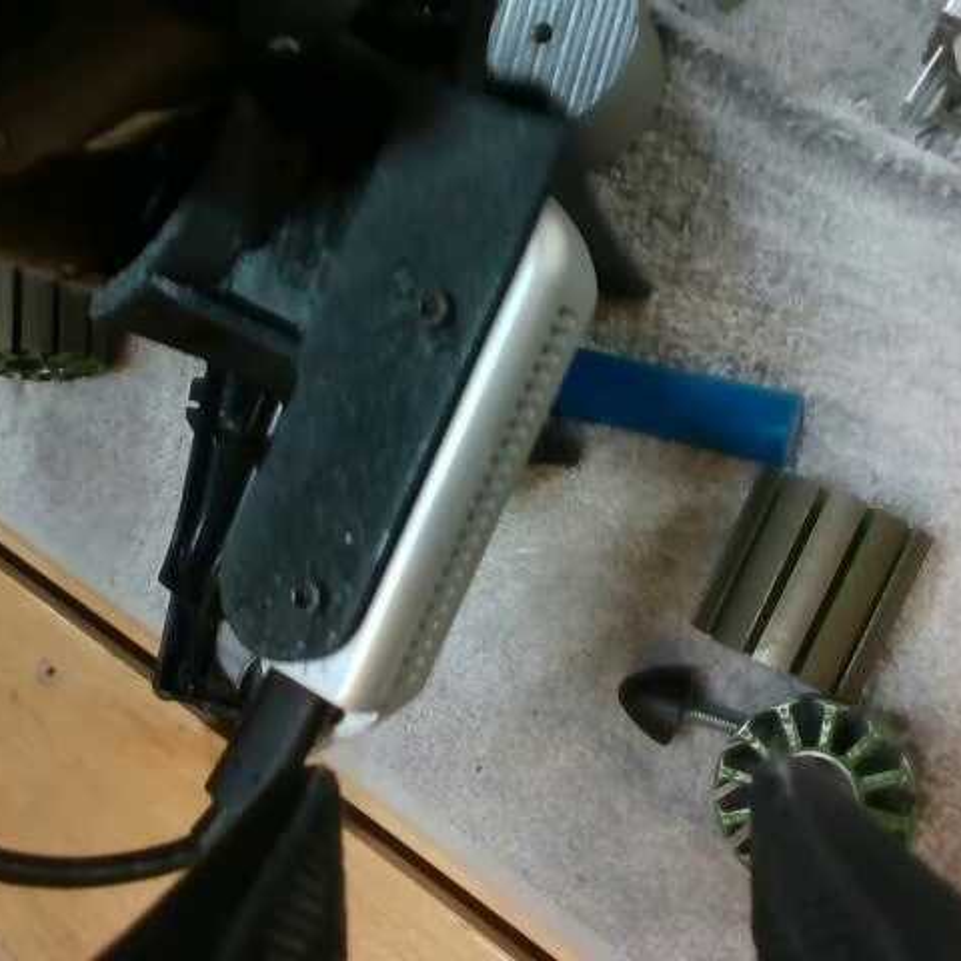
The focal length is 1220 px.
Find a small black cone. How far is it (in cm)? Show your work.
Location: (655, 695)
Edges: (635, 723), (688, 669)
Apparent size = sqrt((688 - 635)^2 + (723 - 669)^2) = 76 px
Actual size ≈ 1.8 cm
Depth = focal length * actual size / apparent size = 1220 * 1.8 / 76 = 28.9 cm
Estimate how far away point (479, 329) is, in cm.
16.7
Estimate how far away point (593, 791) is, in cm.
30.5
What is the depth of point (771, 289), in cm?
30.4
